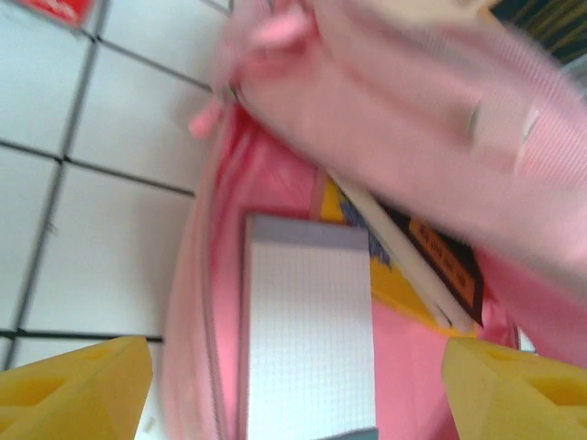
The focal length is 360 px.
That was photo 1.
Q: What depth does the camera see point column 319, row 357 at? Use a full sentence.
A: Point column 319, row 357 is at a depth of 21.8 cm.
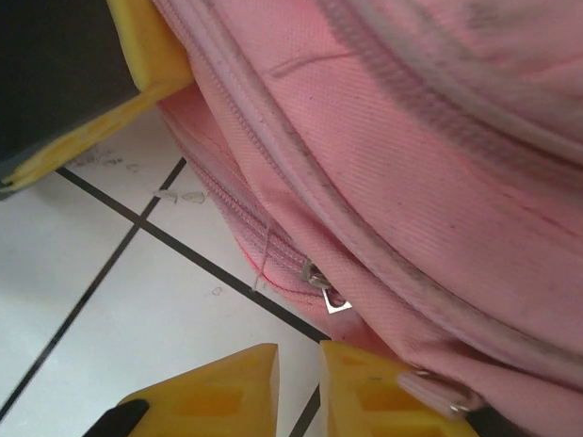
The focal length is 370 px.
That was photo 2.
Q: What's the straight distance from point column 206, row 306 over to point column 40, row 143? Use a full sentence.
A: The Euclidean distance from point column 206, row 306 to point column 40, row 143 measures 8.4 cm.
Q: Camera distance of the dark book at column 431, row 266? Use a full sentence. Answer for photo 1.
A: From where the picture was taken, the dark book at column 431, row 266 is about 27.5 cm away.
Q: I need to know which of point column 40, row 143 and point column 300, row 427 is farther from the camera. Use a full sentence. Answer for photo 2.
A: Of the pair point column 40, row 143 and point column 300, row 427, the one farther out is point column 300, row 427.
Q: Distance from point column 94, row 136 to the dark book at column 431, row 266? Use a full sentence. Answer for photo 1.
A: Point column 94, row 136 lies at a distance from the dark book at column 431, row 266 of about 25.3 cm.
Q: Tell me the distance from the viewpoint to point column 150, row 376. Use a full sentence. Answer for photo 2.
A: The range from the camera to point column 150, row 376 is 13.7 cm.
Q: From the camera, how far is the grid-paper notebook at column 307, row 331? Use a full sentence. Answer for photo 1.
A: From where the picture was taken, the grid-paper notebook at column 307, row 331 is about 21.9 cm away.
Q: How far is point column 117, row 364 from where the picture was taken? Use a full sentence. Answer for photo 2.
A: From where the picture was taken, point column 117, row 364 is about 14.0 cm away.
